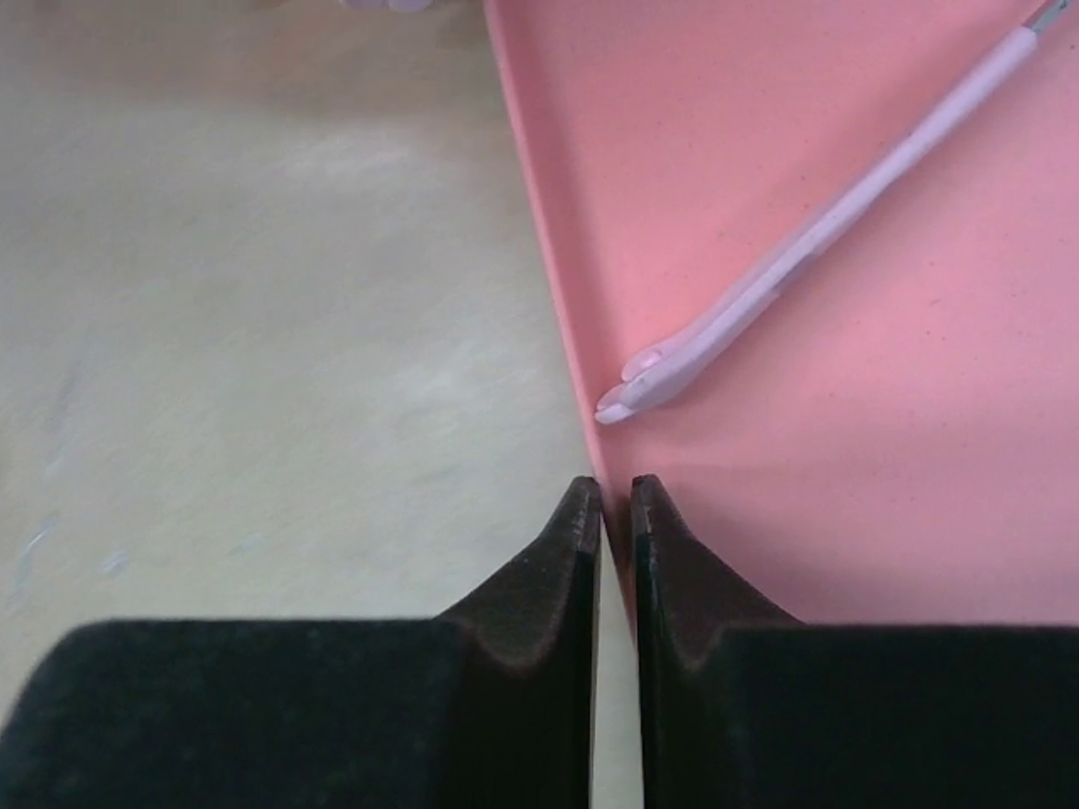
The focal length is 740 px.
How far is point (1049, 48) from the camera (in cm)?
13.6
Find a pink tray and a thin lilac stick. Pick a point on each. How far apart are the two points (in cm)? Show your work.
Pink tray: at (941, 337), depth ≈ 14.3 cm
Thin lilac stick: at (840, 219), depth ≈ 14.0 cm
Difference across the image ≈ 3.0 cm
Depth difference = 14.3 - 14.0 = 0.3 cm
Total distance = √(difference across the image² + depth difference²) = √(3.0² + 0.3²) = 3.0 cm
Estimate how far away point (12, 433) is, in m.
0.181
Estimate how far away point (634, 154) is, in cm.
15.0
